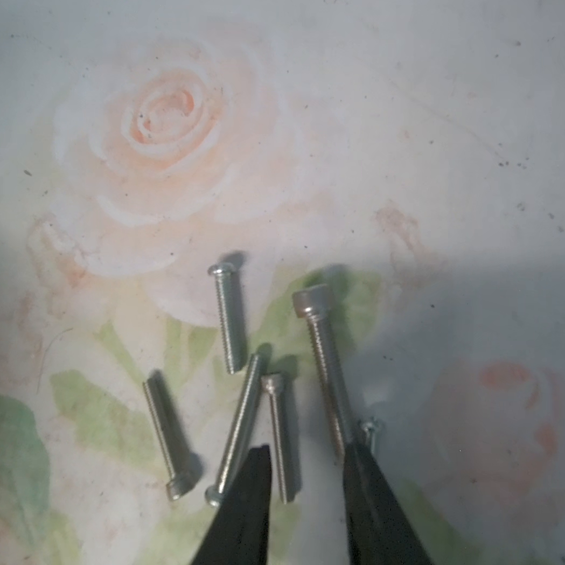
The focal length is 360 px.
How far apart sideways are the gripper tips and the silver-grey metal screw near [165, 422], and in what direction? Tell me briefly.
Estimate: 0.045 m left.
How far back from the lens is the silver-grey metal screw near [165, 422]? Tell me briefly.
It's 0.120 m away.
